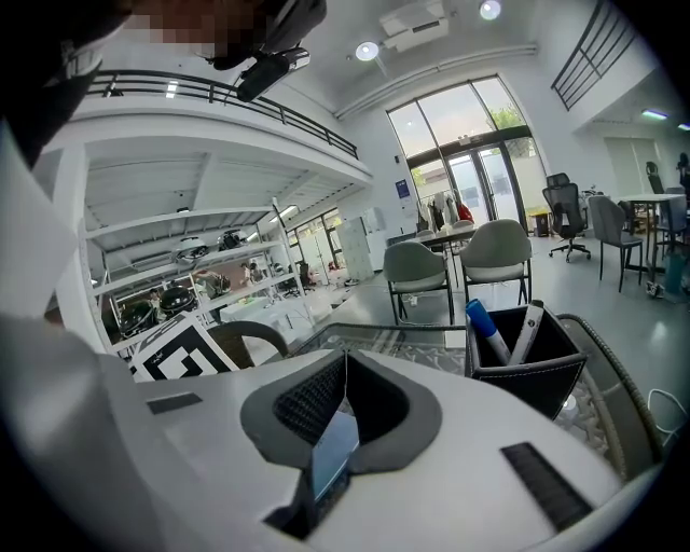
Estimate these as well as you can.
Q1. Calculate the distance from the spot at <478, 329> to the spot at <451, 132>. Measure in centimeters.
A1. About 546.0 centimeters

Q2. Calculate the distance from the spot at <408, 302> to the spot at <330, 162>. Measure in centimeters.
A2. About 287.7 centimeters

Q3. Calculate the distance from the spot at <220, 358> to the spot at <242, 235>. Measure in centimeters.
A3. About 179.7 centimeters

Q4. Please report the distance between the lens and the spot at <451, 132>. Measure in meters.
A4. About 3.146 meters

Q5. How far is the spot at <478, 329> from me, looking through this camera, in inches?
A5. About 5.1 inches

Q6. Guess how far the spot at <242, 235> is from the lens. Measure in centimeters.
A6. About 153.1 centimeters

